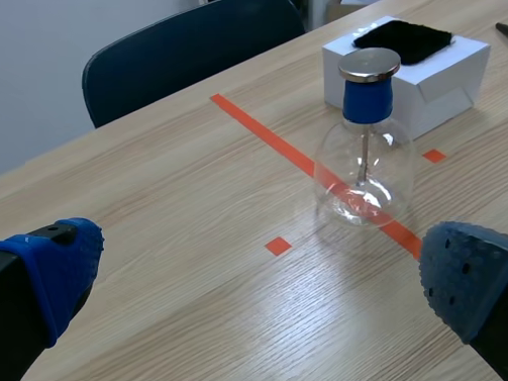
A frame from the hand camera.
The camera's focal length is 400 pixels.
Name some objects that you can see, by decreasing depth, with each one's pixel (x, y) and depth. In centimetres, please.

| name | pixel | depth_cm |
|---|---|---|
| black cloth | [414, 43] | 45.9 |
| white box | [428, 93] | 43.4 |
| clear glass bottle | [364, 171] | 34.5 |

